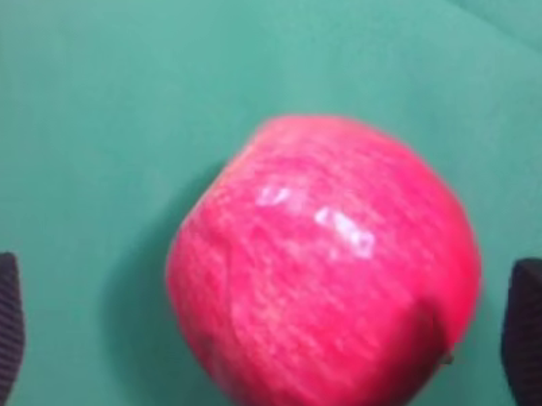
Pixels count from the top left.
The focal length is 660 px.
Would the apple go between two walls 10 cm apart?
yes
